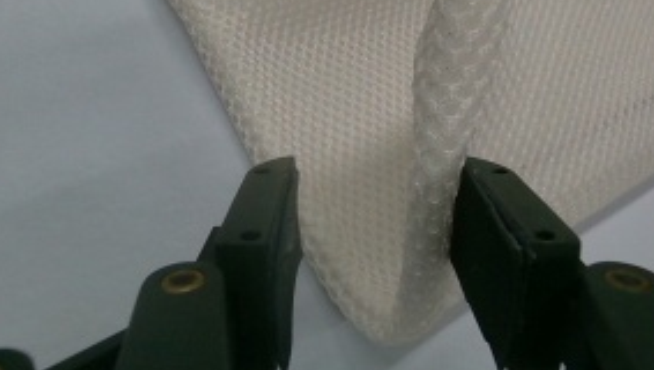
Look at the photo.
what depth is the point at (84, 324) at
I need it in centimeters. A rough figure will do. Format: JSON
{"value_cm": 14}
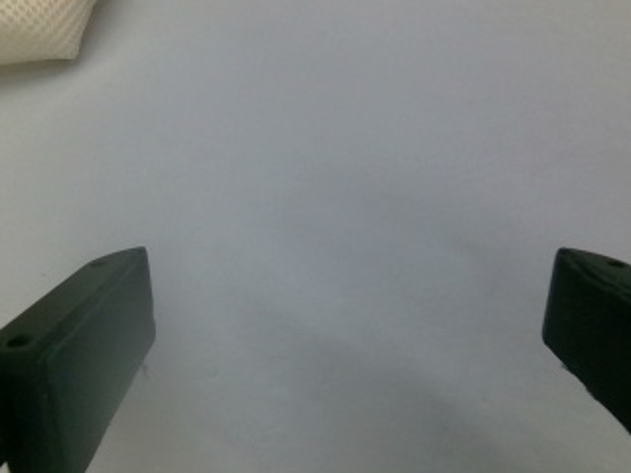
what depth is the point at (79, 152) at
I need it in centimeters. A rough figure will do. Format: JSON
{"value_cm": 19}
